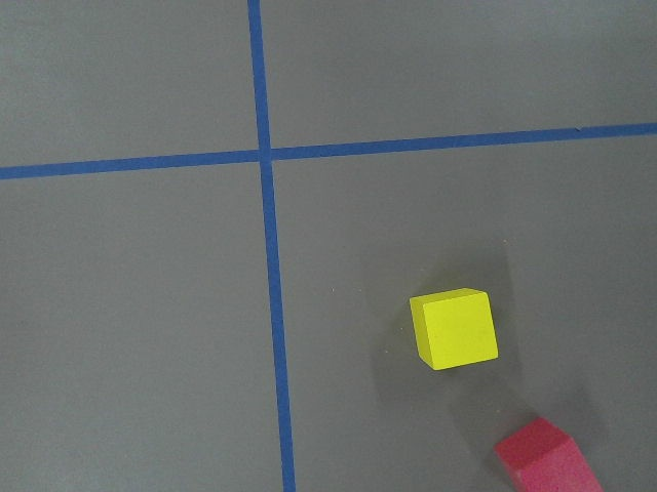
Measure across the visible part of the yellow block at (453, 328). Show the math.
Physical size ~ 5.9 cm
Endpoints: (416, 335), (492, 321)
Apparent size = sqrt((492 - 416)**2 + (335 - 321)**2) = 77 px
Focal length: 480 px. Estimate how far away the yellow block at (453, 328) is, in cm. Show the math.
Depth = focal length * physical size / apparent size = 480 * 5.9 / 77 = 36.8 cm
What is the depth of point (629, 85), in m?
0.410
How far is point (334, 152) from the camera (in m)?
0.401
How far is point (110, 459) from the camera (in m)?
0.390
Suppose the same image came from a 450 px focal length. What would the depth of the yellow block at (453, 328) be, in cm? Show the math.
Depth = focal length * physical size / apparent size = 450 * 5.9 / 77 = 34.5 cm
